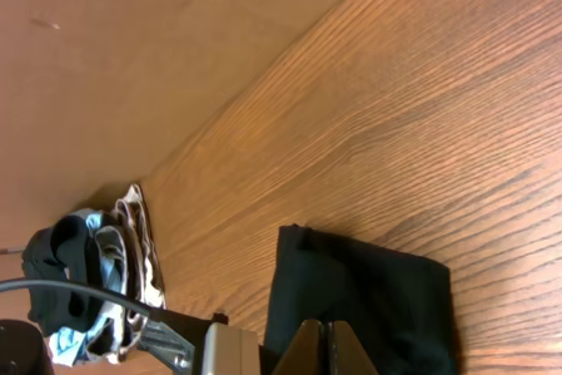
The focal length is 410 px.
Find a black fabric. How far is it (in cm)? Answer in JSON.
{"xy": [357, 282], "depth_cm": 38.6}
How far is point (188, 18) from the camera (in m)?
0.41
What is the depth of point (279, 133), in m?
0.51
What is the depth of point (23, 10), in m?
0.35
